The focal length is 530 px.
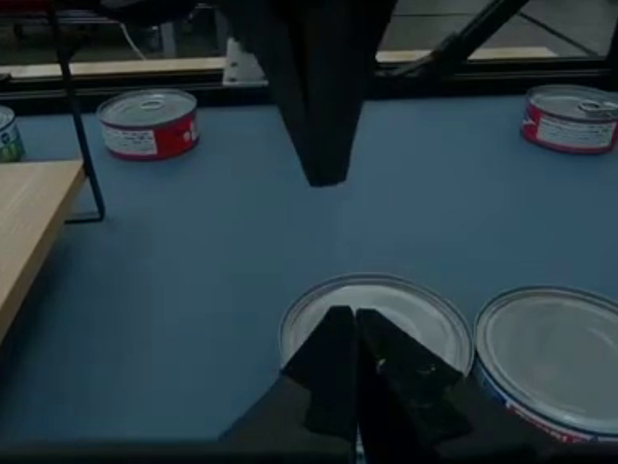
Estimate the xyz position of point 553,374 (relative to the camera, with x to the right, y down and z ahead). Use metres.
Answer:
(0.103, 0.060, 0.220)

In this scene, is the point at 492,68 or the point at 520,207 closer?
the point at 520,207

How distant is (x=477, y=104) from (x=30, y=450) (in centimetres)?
58.0

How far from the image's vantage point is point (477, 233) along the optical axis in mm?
361

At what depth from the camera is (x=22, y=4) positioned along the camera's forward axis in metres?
3.253

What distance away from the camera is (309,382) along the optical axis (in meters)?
0.071

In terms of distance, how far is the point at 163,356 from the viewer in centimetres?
27.1

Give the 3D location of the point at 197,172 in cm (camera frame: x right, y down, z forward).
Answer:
(-9.1, -4.8, 43.8)

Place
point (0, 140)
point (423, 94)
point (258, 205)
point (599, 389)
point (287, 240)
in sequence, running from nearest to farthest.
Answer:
point (599, 389)
point (287, 240)
point (258, 205)
point (0, 140)
point (423, 94)

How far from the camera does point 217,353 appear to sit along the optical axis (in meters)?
0.272

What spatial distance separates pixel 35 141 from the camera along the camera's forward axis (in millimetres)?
492

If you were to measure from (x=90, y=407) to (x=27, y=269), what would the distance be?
77 mm

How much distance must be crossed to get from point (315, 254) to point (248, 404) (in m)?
0.121

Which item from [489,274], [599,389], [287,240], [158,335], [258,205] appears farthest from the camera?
[258,205]

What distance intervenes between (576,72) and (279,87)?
537 millimetres

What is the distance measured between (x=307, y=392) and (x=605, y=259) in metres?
0.327

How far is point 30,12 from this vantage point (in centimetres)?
331.1

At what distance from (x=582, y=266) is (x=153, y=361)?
0.860 ft

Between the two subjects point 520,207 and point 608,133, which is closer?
point 520,207

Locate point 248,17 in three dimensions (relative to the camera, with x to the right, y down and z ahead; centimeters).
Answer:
(-1.9, -6.8, 16.9)

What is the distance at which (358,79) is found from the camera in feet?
0.572

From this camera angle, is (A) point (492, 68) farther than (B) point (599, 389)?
Yes

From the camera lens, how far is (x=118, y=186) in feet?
1.381
